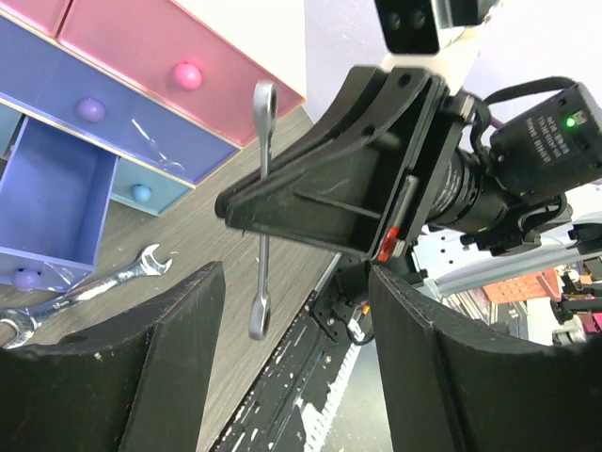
Input: Trimming a strip off just one side edge, which side, left or right, would you crop to cut out the pink knob at (x=186, y=74) but keep the blue drawer knob at (x=90, y=110)?
Output: Right.
Input: Reading the picture like a line of English text, which of the pink knob at (x=186, y=74) or the blue drawer knob at (x=90, y=110) would you reach first?
Output: The blue drawer knob.
